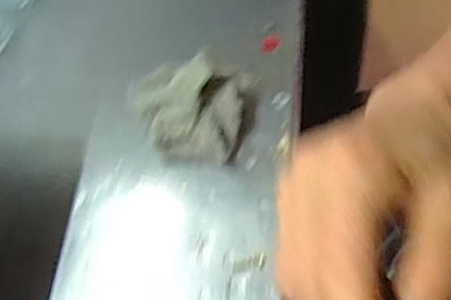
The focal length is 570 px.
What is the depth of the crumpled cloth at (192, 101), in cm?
42.4
